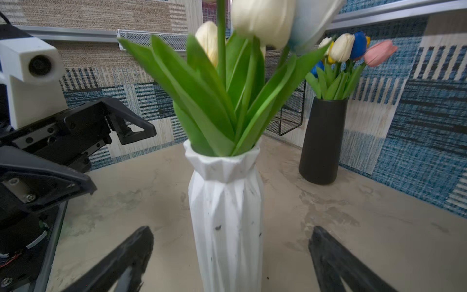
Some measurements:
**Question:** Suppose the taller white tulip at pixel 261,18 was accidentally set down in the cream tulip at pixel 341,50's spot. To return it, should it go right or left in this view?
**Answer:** Left

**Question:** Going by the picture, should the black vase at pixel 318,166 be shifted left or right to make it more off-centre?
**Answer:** Right

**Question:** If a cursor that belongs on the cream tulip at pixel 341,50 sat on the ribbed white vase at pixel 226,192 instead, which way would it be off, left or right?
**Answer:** Left

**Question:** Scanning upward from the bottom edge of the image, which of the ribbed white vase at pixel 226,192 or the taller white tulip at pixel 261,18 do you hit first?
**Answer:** The ribbed white vase

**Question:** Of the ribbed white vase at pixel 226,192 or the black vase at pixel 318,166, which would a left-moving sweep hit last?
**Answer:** The ribbed white vase

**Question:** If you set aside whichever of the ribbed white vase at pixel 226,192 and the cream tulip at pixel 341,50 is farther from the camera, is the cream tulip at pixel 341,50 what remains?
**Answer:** No

